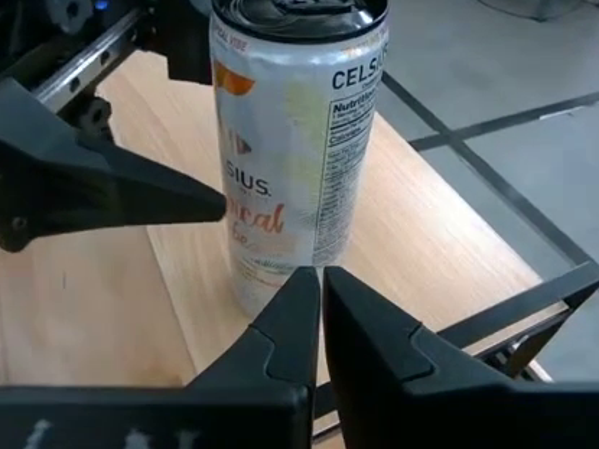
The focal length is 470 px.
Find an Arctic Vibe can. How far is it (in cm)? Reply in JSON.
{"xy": [300, 26], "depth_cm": 13.2}
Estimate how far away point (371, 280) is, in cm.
25.9
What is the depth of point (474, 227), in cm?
28.9
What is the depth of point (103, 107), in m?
0.21
